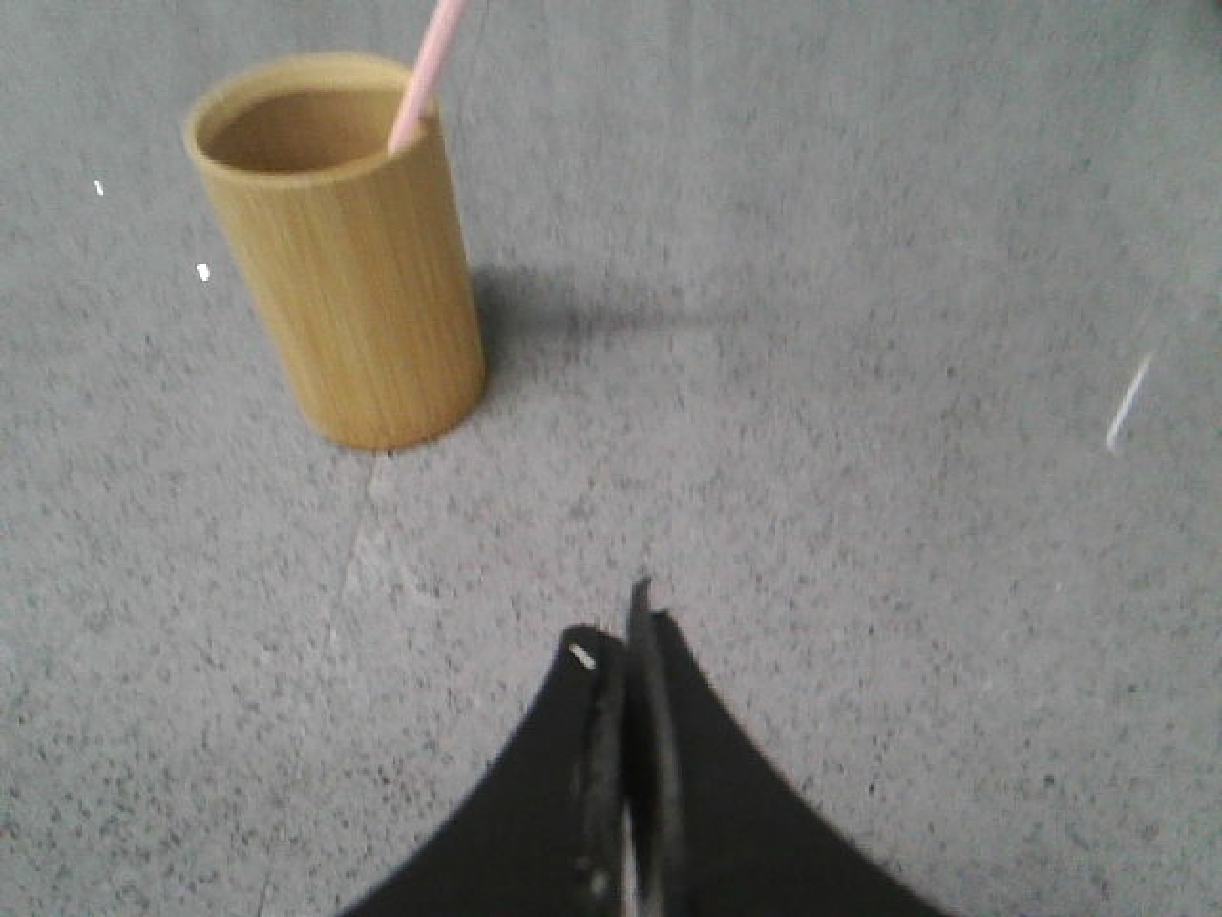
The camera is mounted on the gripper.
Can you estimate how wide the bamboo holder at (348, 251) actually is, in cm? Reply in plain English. In reality, the bamboo holder at (348, 251) is 8cm wide.
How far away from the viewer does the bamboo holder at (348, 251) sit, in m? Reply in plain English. The range from the camera to the bamboo holder at (348, 251) is 0.31m.
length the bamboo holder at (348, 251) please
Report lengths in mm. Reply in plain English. The longest side of the bamboo holder at (348, 251) is approximately 146mm.
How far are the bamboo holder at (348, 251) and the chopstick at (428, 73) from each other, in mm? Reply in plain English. The distance of the bamboo holder at (348, 251) from the chopstick at (428, 73) is about 61mm.
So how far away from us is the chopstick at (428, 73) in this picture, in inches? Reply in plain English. Measured from the camera, the chopstick at (428, 73) is 11in away.
